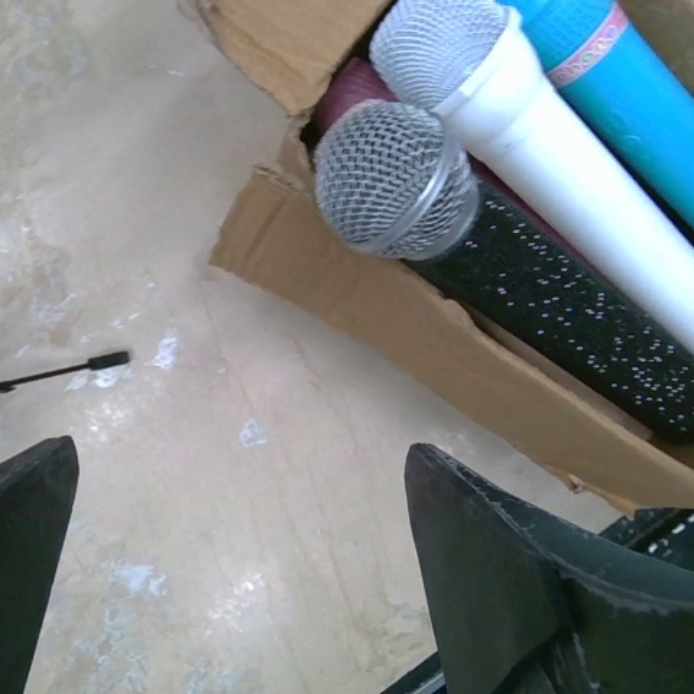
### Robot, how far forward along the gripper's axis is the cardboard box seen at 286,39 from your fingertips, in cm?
15.7

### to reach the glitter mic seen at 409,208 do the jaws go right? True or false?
true

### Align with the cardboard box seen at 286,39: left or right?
right

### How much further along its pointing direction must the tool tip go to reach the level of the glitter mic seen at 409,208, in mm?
82

